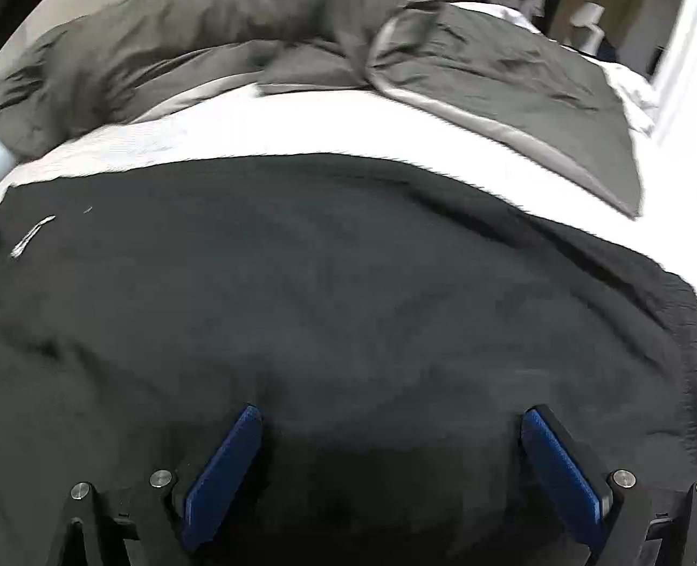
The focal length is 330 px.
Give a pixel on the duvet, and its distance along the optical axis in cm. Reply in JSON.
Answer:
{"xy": [485, 71], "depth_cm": 44.9}

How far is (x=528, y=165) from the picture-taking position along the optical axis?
1.090 ft

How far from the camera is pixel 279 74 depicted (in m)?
0.478

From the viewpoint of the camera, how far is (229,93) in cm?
46.9

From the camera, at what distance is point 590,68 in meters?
0.526

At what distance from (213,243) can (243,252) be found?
0.080 feet

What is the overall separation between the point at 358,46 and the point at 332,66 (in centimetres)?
8.5

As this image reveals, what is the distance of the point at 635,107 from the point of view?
2.238 feet

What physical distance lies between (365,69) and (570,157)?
1.177ft

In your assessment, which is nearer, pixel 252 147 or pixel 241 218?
pixel 241 218

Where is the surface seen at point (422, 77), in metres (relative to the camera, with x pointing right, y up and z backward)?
(0.104, 0.327, -0.438)

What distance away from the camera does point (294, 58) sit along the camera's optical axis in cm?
50.5

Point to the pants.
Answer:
(350, 270)

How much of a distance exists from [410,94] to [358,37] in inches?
8.12

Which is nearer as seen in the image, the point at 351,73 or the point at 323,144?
the point at 323,144

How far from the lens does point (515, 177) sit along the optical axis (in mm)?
306

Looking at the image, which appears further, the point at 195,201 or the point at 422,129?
the point at 422,129

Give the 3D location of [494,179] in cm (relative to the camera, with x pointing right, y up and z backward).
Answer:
(14.2, 10.7, -29.6)

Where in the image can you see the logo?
(32,235)

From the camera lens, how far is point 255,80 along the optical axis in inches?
19.63
